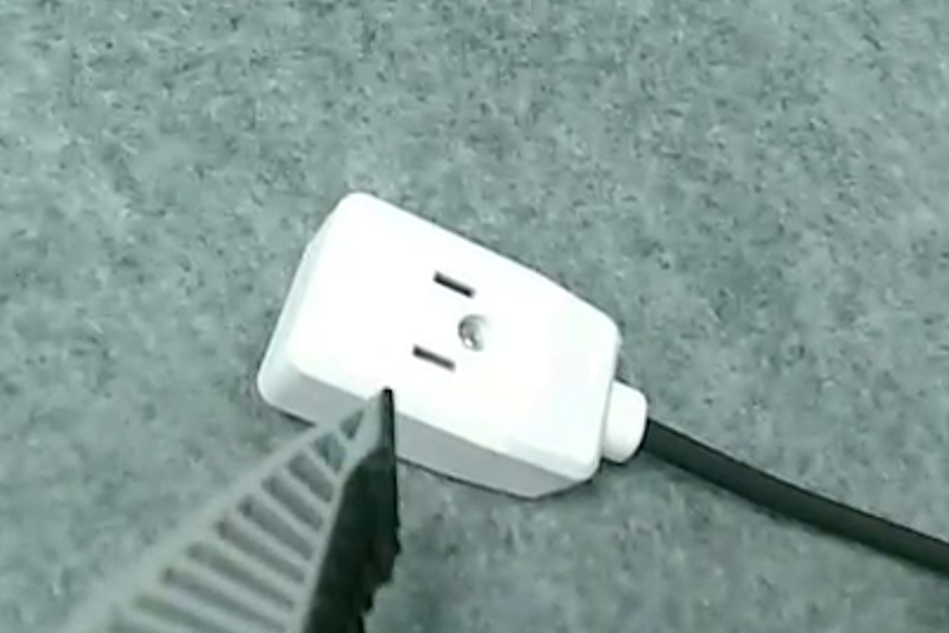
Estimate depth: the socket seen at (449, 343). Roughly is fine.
about 15cm
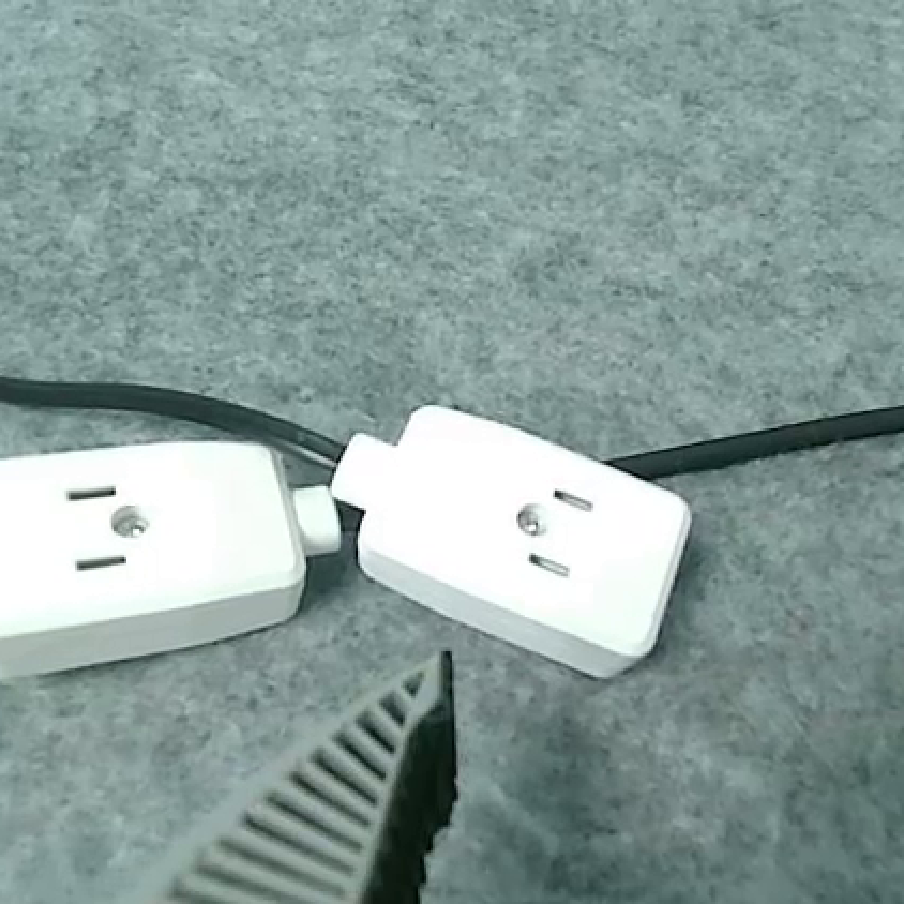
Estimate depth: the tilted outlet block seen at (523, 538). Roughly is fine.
about 14cm
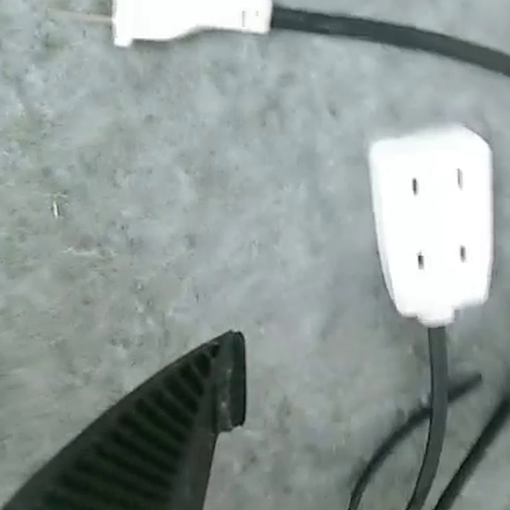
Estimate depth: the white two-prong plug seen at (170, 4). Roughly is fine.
about 16cm
